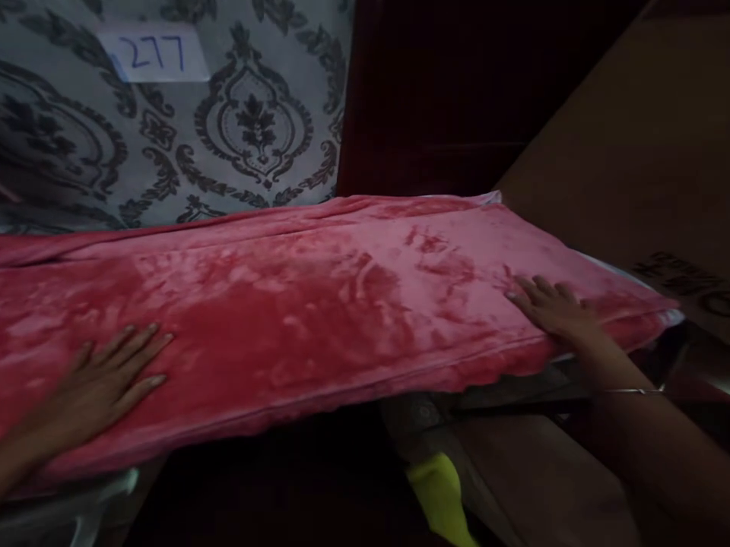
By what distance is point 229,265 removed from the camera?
398 millimetres

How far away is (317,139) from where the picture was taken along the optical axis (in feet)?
1.672

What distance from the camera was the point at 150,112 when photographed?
0.355m

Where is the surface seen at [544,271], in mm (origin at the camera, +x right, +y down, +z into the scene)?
(336, -5, 545)

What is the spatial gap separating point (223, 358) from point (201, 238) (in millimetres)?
323

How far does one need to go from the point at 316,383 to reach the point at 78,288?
1.392 feet

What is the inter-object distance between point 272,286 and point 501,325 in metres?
0.362

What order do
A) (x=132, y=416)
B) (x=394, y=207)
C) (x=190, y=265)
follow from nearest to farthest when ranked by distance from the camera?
(x=132, y=416)
(x=190, y=265)
(x=394, y=207)

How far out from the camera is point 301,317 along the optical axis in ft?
1.147

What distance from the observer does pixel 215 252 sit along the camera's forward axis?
1.376 feet

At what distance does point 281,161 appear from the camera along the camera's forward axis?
518 mm

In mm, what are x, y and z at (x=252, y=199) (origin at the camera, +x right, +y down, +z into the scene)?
(-281, -243, 571)

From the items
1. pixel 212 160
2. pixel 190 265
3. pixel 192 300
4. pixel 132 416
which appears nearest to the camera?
pixel 132 416

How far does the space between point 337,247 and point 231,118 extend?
1.193 feet

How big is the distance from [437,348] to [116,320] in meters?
0.460

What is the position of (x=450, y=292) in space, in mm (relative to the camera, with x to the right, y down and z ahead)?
(141, 43, 451)

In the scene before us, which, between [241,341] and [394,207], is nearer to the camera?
[241,341]

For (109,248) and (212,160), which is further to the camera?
(212,160)

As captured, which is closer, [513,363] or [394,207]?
[513,363]

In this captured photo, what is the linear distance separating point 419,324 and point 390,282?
10.2cm

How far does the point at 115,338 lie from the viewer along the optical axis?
277 mm

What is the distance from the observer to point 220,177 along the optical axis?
0.493 meters

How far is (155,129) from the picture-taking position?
374mm
